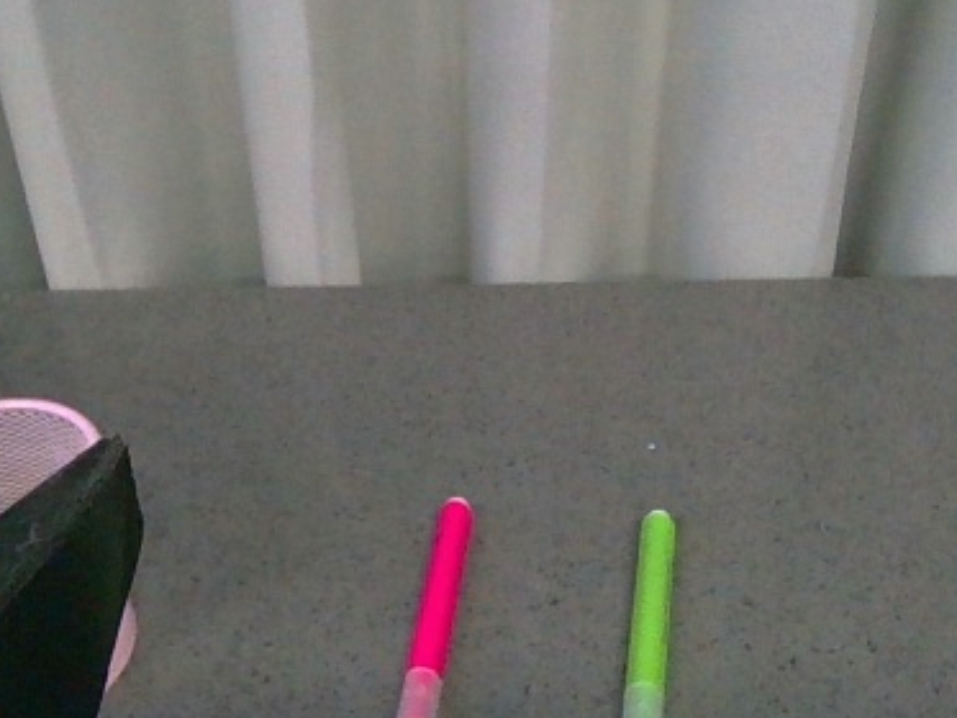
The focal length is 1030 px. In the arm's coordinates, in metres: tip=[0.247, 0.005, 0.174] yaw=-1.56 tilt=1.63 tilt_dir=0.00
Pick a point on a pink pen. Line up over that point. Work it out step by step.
Pink pen: pixel (437, 619)
Where the gripper would land: below the image
Error right in the image ≈ -0.024 m
Error up in the image ≈ 0.229 m
Image right, in the arm's axes = (cos(yaw), sin(yaw)) = (cos(-1.56), sin(-1.56)) = (0.011, -1.000)
Image up, in the arm's axes = (-sin(yaw), cos(yaw)) = (1.000, 0.011)
Move = error right · image right + error up · image up = -0.024 · (0.011, -1.000) + 0.229 · (1.000, 0.011) = (0.229, 0.027) m
Target = tip + move = (0.247, 0.005) + (0.229, 0.027) = (0.476, 0.032) m
Length of the move = √(0.229² + 0.027²) = 0.231 m
Lined up before moving (within 0.02 m)? 0.231 ≥ 0.02, so no
